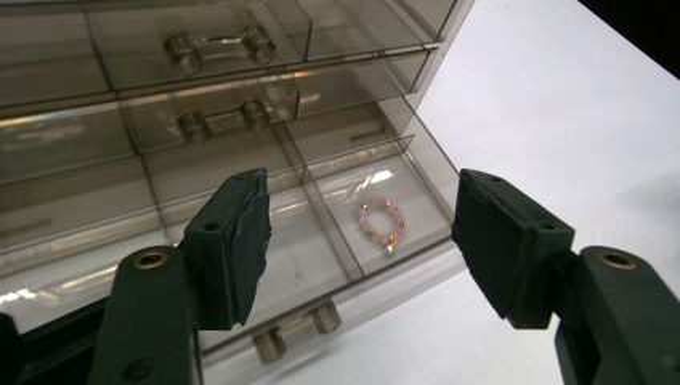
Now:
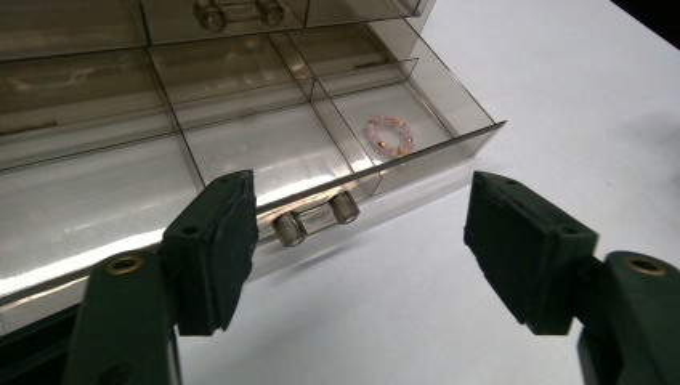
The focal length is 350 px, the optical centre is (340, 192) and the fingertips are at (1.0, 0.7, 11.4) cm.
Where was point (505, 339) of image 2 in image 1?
out of view
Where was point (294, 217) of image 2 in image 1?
[274, 336]
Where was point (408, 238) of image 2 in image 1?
[394, 338]
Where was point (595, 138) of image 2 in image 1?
[600, 208]
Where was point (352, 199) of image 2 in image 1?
[335, 310]
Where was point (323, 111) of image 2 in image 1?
[313, 194]
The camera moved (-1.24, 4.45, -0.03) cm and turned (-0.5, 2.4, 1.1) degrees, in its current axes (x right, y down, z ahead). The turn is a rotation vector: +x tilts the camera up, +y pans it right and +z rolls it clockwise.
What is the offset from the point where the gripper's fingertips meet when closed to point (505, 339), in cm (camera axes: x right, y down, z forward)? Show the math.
Match in image 1: out of view, so can't triangulate
Depth by eye ≈ 14.8 cm
Right of the camera = (x - centre x) × depth / focal length = (505 - 340) × 14.8 / 350 = 7.0 cm
Down from the camera = (y - centre y) × depth / focal length = (339 - 192) × 14.8 / 350 = 6.2 cm
From the fingertips = (right, down, depth) - fingertips = (7.0, 6.2, 14.8) - (1.0, 0.7, 11.4) = (6.0, 5.5, 3.4) cm
Between the fingers? no
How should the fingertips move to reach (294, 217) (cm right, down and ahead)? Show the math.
Match in image 1: (274, 336)
Lens distortion: small
Without the rotation = (274, 336) rotated by (0.5, -2.4, -1.1) degrees = (262, 335)
Parallax in y = 335 - 217 = 118 px
Pixels from centre = 335 - 192 = 143 px
Depth = (focal length × move down - pixels from centre × move ahead) / parallax = (350 × 4.45 - 143 × (-0.03)) / 118 = (1557.5 - (-4.29)) / 118 = 1561.79 / 118 = 13.2 cm
Right of the camera = (x - centre x) × depth / focal length = (294 - 340) × 13.2 / 350 = -1.7 cm
Down from the camera = (y - centre y) × depth / focal length = (217 - 192) × 13.2 / 350 = 0.9 cm
From the fingertips = (right, down, depth) - fingertips = (-1.7, 0.9, 13.2) - (1.0, 0.7, 11.4) = (-2.7, 0.2, 1.8) cm
Between the fingers? no
